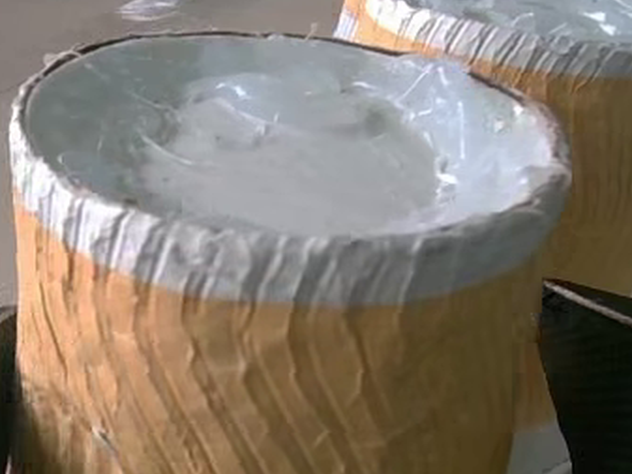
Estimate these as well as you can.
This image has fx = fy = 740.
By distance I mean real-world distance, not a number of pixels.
* **the spot at 143,287–the spot at 587,291 distance:** 6.3 cm
* **nearest pick (the spot at 589,323, the spot at 518,225):** the spot at 518,225
* **distant one of the spot at 98,23, the spot at 143,287:** the spot at 98,23
* **proximity winner the spot at 587,291 vs the spot at 351,394:** the spot at 351,394
* **the spot at 158,212 depth (from camera):** 6.0 cm
